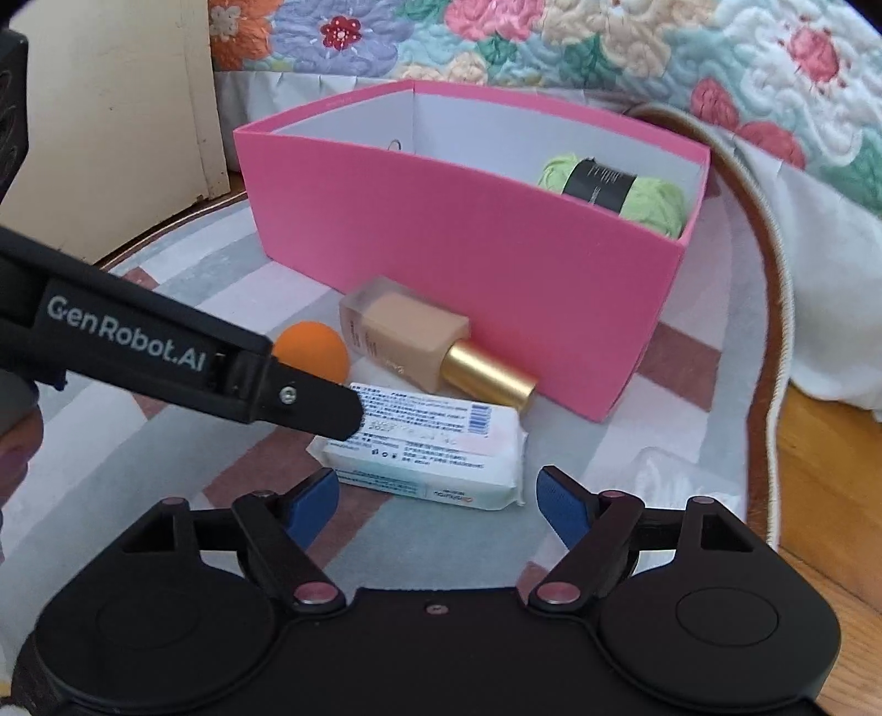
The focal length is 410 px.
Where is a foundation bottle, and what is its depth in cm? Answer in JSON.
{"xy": [418, 346], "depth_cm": 19.3}
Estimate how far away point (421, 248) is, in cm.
19.2
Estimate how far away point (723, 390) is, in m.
0.221
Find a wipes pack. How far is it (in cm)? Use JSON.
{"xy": [430, 451], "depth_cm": 15.8}
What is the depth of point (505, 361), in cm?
21.0
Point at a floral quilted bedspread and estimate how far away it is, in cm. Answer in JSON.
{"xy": [551, 43], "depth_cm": 26.0}
